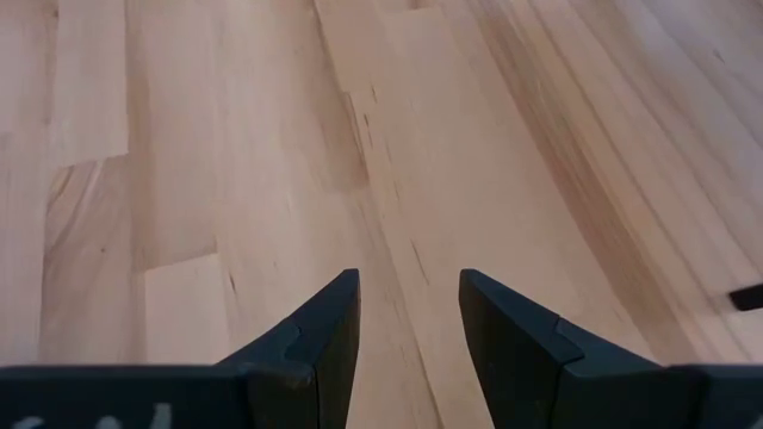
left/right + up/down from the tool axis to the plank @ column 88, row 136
194 millimetres left, 19 millimetres up

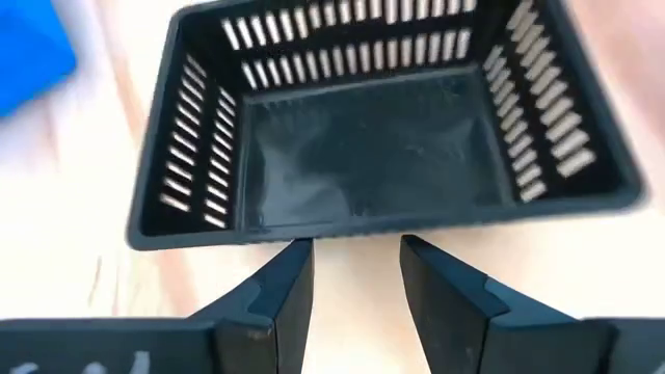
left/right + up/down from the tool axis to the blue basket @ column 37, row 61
184 millimetres left, 57 millimetres up

